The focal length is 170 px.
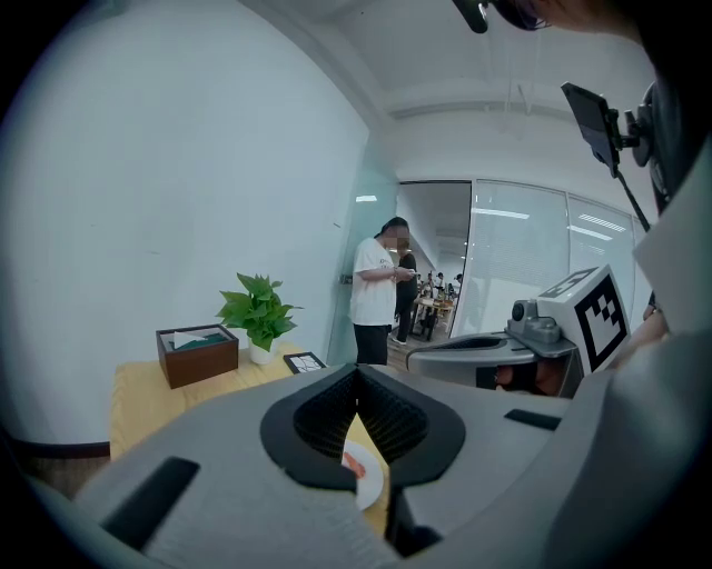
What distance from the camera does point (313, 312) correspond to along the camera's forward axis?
3.807 ft

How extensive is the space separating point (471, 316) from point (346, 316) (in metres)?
1.226

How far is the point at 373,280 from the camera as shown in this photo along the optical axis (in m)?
1.187

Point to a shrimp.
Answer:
(353, 466)

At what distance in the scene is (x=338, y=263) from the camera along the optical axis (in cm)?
130.0

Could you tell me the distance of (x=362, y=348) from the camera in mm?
1230

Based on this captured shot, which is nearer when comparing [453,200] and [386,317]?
[386,317]

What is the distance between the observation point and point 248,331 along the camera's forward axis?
40.5cm

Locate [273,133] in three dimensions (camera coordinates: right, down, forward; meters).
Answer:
(-0.435, -0.788, 0.665)

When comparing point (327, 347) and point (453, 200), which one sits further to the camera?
point (453, 200)

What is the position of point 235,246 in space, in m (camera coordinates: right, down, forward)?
(-0.560, -0.167, 0.680)

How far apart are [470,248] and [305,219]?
1563 mm

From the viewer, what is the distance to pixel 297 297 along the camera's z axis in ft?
3.382

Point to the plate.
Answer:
[369,479]

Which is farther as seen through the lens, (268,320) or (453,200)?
(453,200)

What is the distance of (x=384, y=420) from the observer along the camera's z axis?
73mm

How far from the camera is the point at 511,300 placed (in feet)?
4.186

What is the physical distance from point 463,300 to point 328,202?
1520 millimetres

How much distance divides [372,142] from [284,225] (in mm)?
1295
